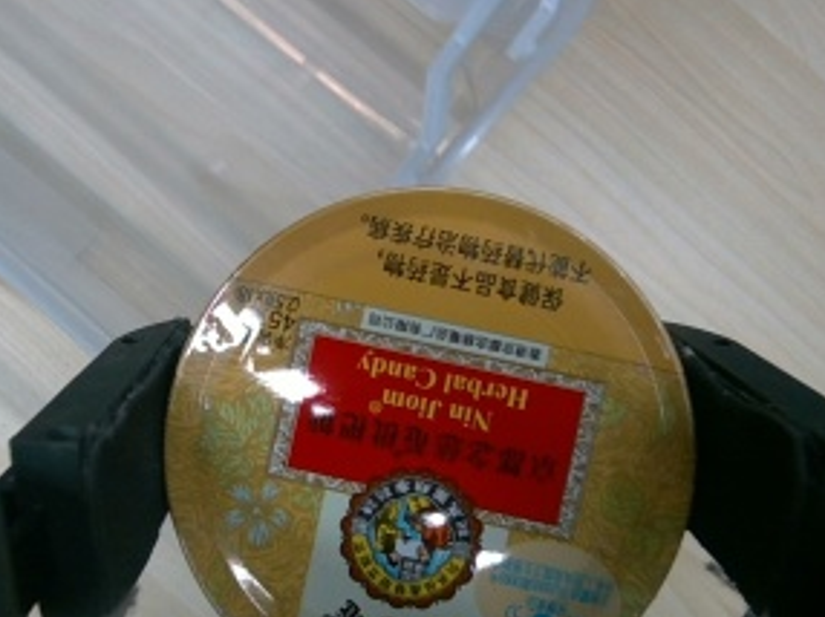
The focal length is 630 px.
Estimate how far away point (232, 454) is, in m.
0.08
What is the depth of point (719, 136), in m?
0.29
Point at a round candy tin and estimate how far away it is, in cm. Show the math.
Pixel: (428, 454)
Endpoints: (168, 428), (690, 428)
Size in pixels = 690 − 168 = 522 px
Real size ≈ 6.2 cm
Distance = focal length × real size / size in pixels = 630 × 6.2 / 522 = 7.5 cm
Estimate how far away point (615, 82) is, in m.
0.29
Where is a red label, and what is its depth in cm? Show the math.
Pixel: (411, 413)
Endpoints: (302, 400), (570, 459)
Size in pixels = √((570 − 302)² + (459 − 400)²) = 274 px
Real size ≈ 3.2 cm
Distance = focal length × real size / size in pixels = 630 × 3.2 / 274 = 7.4 cm
